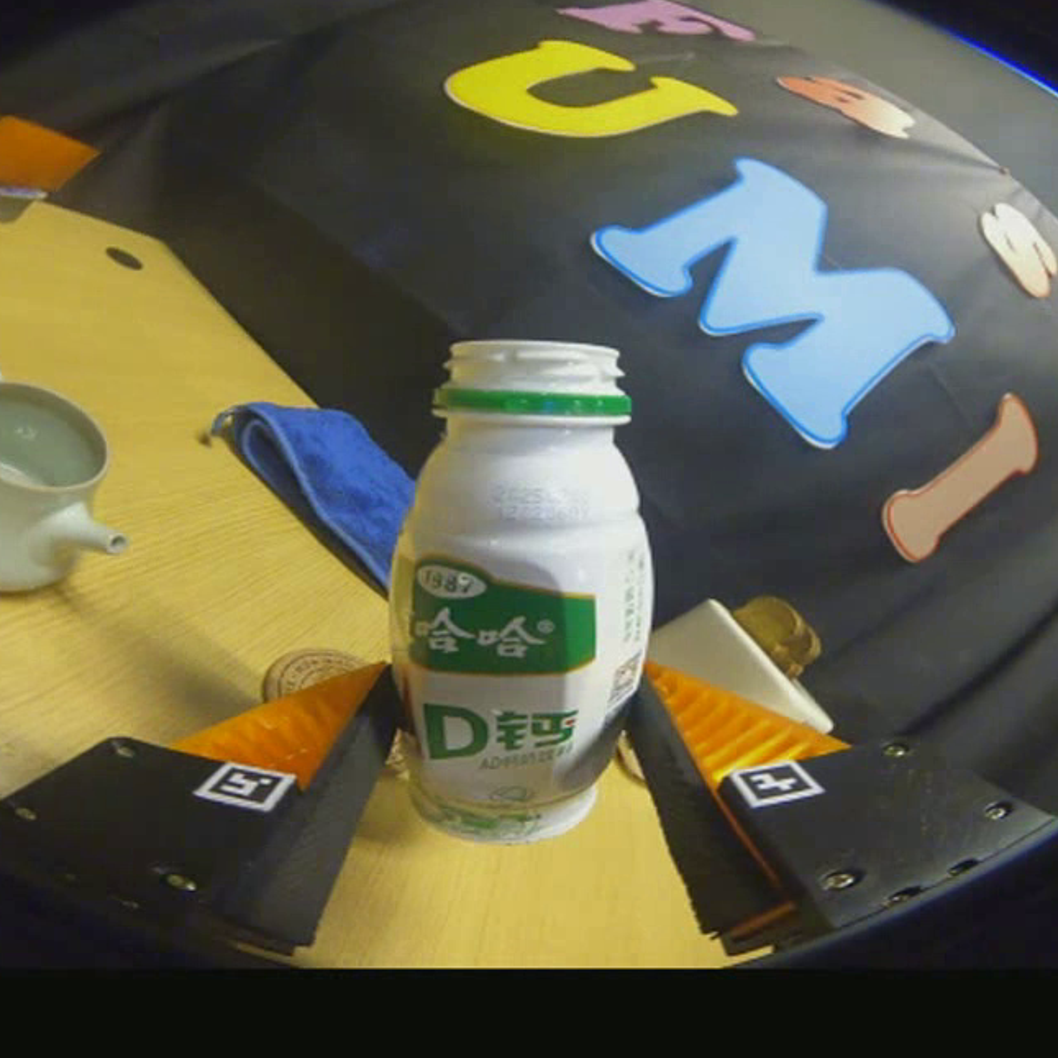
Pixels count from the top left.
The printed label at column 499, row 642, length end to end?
Approximately 1.5 inches
